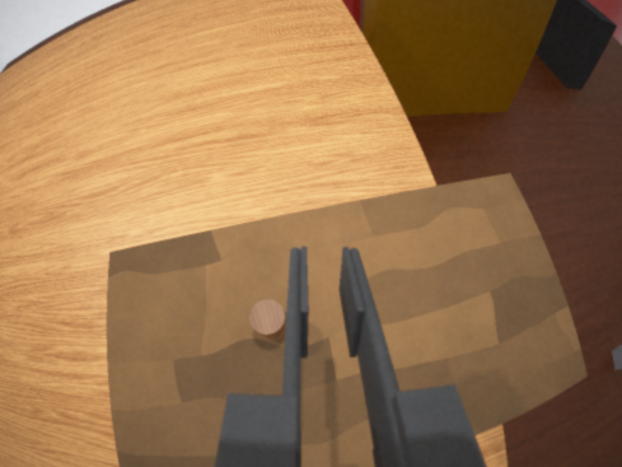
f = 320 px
Input: In this picture, how far from the camera is the surface at [388, 6]? Reply in plain English.
Output: Somewhere near 0.952 m.
Input: If I drew a straight line from the surface at [570, 211] to the cylinder at [269, 318], how long would it be? Reply in plain English.
Output: Close to 1.684 m.
Input: How far do you reckon the surface at [225, 192] is from the surface at [500, 293]? Reply in plain English.
Output: Best guess: 0.275 m.
Input: Who's closer to the camera, the cylinder at [269, 318] or the surface at [504, 243]? Reply in plain English.
Output: The cylinder at [269, 318] is nearer.
Input: How far is it from the surface at [504, 243] over to the surface at [433, 116]? Reply in plain English.
Output: Roughly 1.477 m.
Input: Relative to the camera, is the surface at [570, 211] nearer than the surface at [500, 293]? Write 1 for yes and 0 for no.
Output: 0
Input: From the camera's viewpoint, is the surface at [225, 192] closer in than the surface at [433, 116]? Write 1 for yes and 0 for no.
Output: 1
